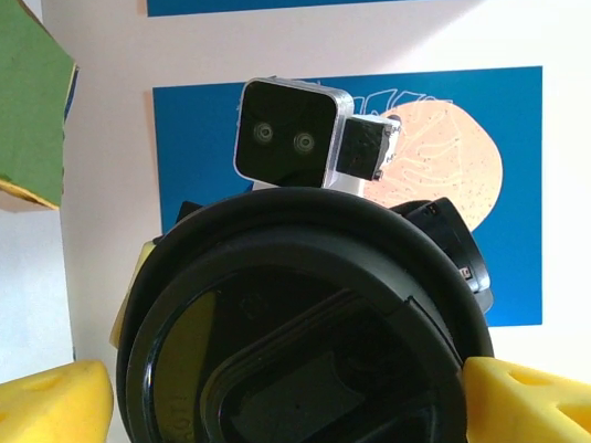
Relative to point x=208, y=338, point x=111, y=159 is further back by 0.604 m.
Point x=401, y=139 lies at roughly 0.712 m from the camera.
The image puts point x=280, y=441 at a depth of 0.086 m.
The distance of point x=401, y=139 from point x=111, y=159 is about 0.473 m.
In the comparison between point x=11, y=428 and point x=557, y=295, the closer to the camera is point x=11, y=428.
